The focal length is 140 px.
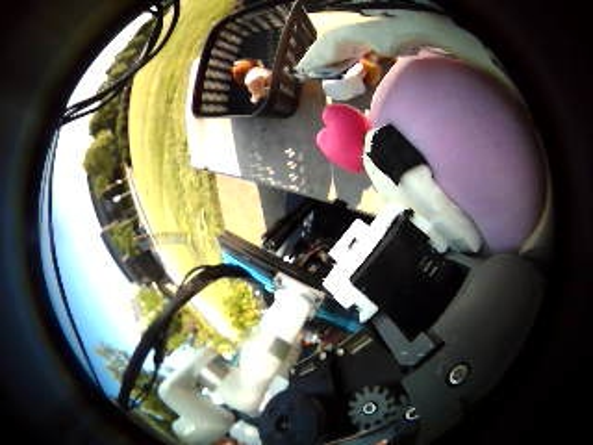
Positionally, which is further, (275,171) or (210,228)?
(210,228)

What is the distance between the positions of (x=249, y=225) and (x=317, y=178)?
1247mm

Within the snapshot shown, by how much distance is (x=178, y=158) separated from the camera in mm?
1622

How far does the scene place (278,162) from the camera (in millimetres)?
410

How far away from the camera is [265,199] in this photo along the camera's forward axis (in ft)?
3.950

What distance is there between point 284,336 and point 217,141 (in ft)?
2.208

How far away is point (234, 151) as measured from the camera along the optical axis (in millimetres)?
461

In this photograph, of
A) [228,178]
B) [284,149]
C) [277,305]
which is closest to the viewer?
[277,305]

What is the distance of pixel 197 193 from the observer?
171.4 cm

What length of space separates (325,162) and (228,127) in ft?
1.216

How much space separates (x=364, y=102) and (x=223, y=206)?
1.669 meters

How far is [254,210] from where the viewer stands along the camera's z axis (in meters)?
1.333

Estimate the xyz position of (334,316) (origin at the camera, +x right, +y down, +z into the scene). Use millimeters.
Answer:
(109, 272, 338)

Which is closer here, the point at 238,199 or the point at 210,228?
the point at 238,199

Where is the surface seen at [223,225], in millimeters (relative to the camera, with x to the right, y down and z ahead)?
(-964, 81, 1751)

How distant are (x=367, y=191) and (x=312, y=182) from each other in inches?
6.12

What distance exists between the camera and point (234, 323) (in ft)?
4.837

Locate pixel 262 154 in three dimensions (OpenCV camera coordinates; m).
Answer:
(-0.107, -0.206, 0.420)

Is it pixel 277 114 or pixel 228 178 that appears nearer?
pixel 277 114

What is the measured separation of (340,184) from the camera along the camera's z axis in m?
0.363

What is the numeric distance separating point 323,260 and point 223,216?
1.533 meters

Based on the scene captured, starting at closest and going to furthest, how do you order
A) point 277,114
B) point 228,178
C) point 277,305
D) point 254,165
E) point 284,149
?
point 277,114 → point 277,305 → point 284,149 → point 254,165 → point 228,178

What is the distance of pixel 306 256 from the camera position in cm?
51.4
